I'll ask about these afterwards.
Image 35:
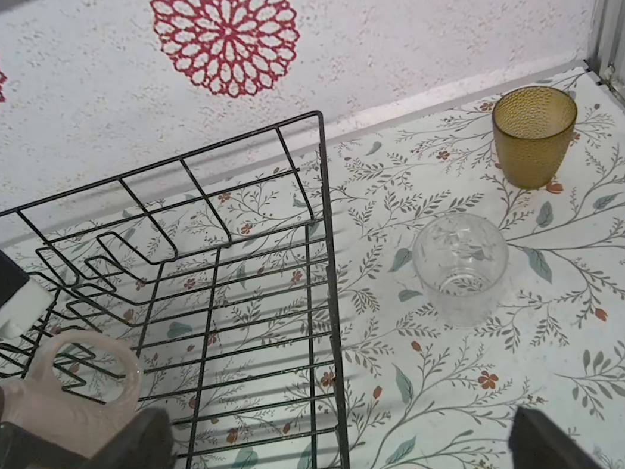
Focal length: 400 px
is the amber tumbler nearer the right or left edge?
right
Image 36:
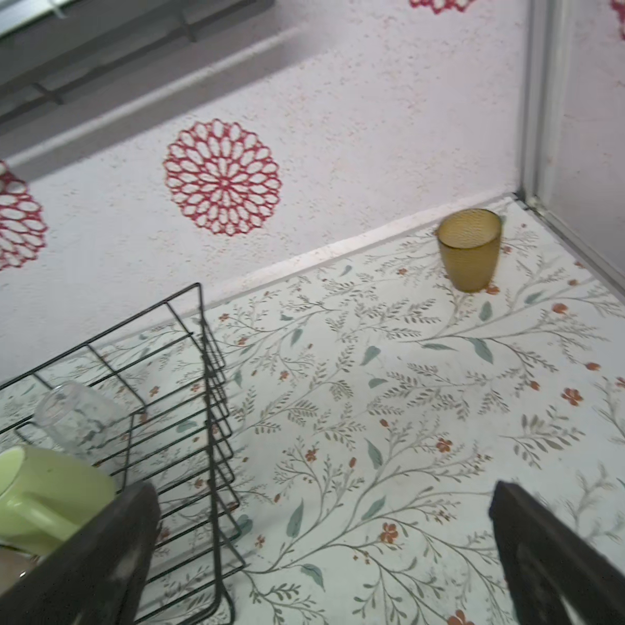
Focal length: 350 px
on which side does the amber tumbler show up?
right
